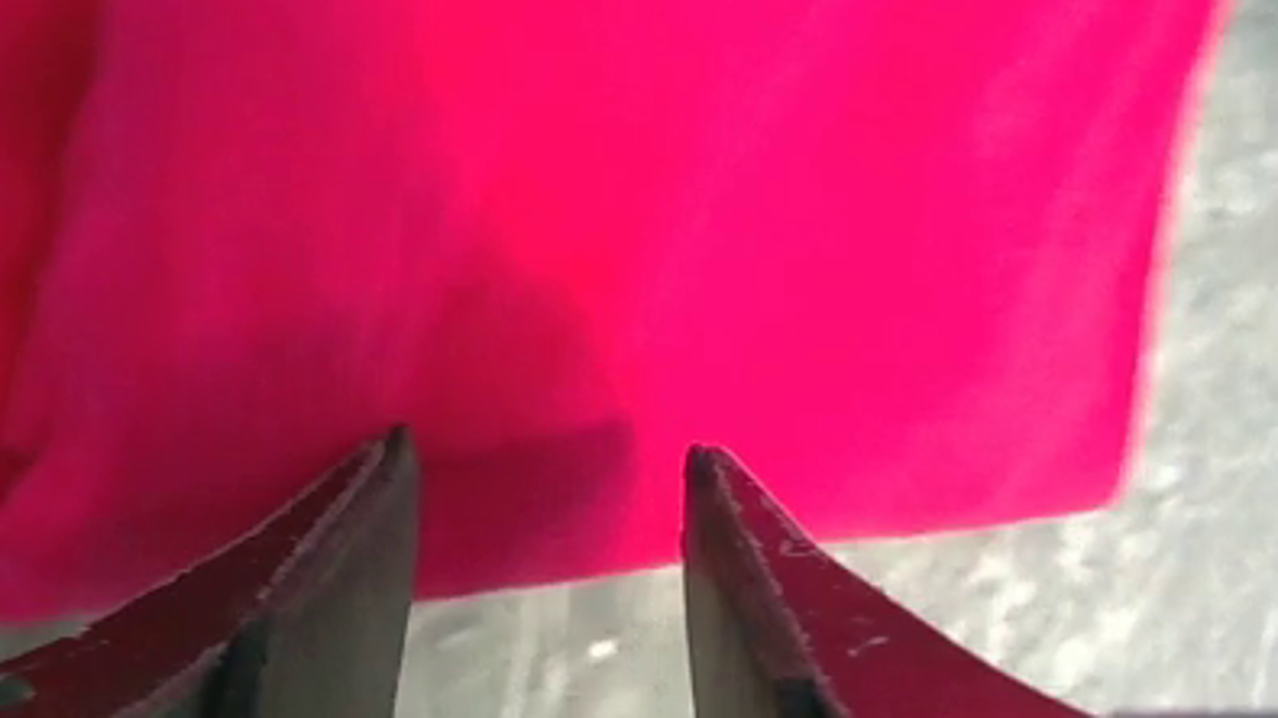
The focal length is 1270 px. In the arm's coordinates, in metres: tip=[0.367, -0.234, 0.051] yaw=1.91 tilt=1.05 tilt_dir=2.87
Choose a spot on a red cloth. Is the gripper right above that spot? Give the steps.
Red cloth: at (596, 4)
Where the gripper would land: (406, 436)
Error right in the picture ≈ 0.027 m
Error up in the picture ≈ 0.059 m
Picture right, in the arm's axes = (cos(yaw), sin(yaw)) = (cos(1.91), sin(1.91)) = (-0.333, 0.943)
Picture up, in the arm's axes = (-sin(yaw), cos(yaw)) = (-0.943, -0.333)
Move = error right × picture right + error up × picture up = 0.027 × (-0.333, 0.943) + 0.059 × (-0.943, -0.333) = (-0.065, 0.006) m
New position = tip + move = (0.367, -0.234) + (-0.065, 0.006) = (0.302, -0.228) m
Distance to move = √((-0.065)² + 0.006²) = 0.065 m
Lined up (within 0.02 m)? 0.065 ≥ 0.02, so no
